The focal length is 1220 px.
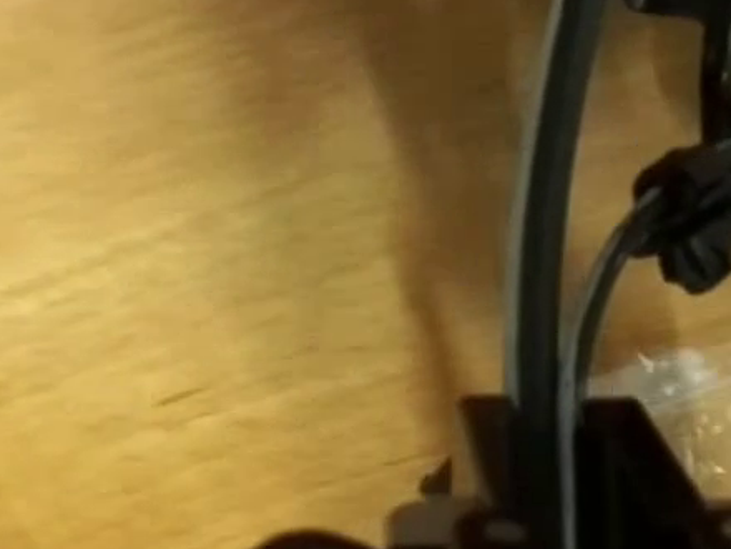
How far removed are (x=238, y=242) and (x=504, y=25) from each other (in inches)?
2.69

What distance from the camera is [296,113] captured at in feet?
0.796

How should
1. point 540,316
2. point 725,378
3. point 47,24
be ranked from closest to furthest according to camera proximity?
point 540,316
point 47,24
point 725,378

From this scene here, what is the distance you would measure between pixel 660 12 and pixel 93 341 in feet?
0.435

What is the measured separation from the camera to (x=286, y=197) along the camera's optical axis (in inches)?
9.84

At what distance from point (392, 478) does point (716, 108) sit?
0.111 meters

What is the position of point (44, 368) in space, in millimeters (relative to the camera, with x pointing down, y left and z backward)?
(21, 70, -264)

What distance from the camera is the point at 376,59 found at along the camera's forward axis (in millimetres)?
239

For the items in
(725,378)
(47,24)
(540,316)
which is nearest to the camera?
(540,316)

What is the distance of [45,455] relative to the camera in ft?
0.896

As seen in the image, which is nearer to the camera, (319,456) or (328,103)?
(328,103)

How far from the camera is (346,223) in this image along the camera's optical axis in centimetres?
25.3

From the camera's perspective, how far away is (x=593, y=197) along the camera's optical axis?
252mm

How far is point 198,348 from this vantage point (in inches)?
10.37

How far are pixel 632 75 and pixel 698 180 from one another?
0.042m

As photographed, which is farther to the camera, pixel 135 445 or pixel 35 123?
pixel 135 445

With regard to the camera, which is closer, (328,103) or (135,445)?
(328,103)

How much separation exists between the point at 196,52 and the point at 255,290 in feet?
0.167

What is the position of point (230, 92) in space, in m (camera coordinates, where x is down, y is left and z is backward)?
(-0.035, 0.026, -0.241)

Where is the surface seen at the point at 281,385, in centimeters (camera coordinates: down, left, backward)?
(2.5, 1.9, -26.8)

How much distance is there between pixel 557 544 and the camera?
4.97 inches

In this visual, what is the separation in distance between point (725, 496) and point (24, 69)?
17.9cm

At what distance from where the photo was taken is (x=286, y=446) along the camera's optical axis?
0.900ft
